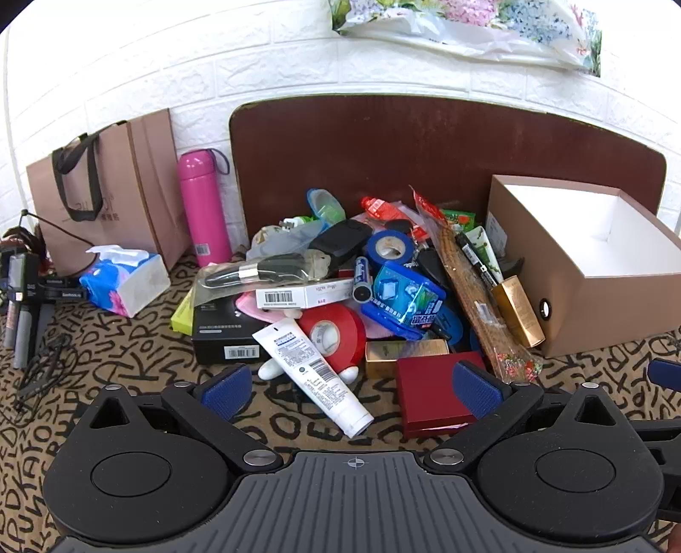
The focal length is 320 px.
Input: Locate the tissue pack with one point.
Output: (124,281)
Input: camera to the surface at (270,300) distance pls
Don't use digits.
Output: twenty-nine centimetres
Input: Calculate the distance from the surface at (620,215) to the surface at (449,46). Don't use digits.
Output: forty-three centimetres
Input: Can the camera see the blue tape roll right now?
Output: yes
Input: Compute the depth of the blue pack at (407,298) in camera coordinates. Don't use digits.
Output: twenty-seven centimetres
